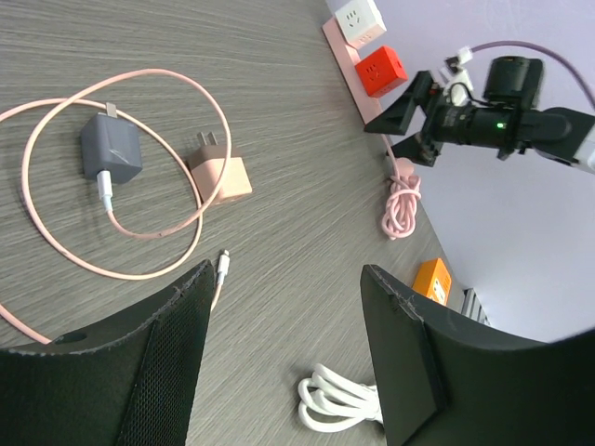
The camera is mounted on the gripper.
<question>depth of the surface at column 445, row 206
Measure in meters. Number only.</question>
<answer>0.771</answer>
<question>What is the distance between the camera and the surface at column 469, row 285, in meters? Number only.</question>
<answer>0.801</answer>
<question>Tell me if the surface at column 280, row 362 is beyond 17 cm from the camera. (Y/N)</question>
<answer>Y</answer>
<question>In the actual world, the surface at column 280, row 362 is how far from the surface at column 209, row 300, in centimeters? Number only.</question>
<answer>18.7</answer>
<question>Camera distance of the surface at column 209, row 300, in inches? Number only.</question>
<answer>5.5</answer>
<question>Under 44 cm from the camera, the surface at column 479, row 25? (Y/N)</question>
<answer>N</answer>
